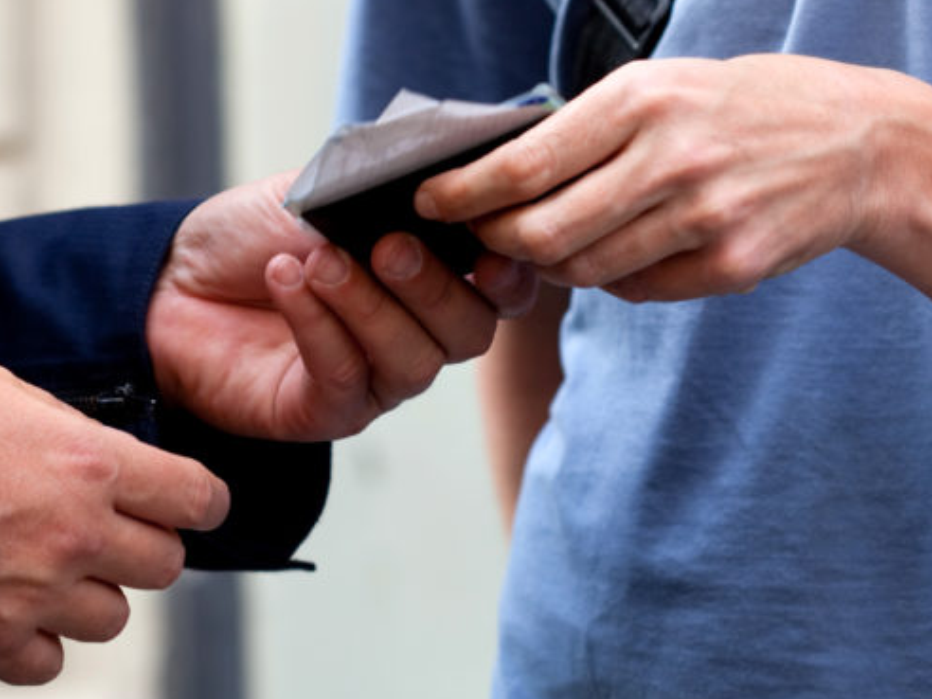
Question: How far off is the folded document cover from whoever took this picture, in cm?
Answer: It's roughly 100.2 centimeters from the lens.

Question: How far away from the viewer does the spot at x=713, y=4 sit, in cm?
Answer: Its depth is about 115.0 centimeters.

Question: Please report the distance between the lens and the spot at x=4, y=336. [cm]
Answer: Approximately 121.2 centimeters.

Question: Estimate depth: the spot at x=29, y=512. [cm]
Answer: It's 101.0 centimeters away.

Question: How far is the spot at x=4, y=336 away from the spot at x=713, y=4, in cm?
Answer: Close to 36.2 centimeters.

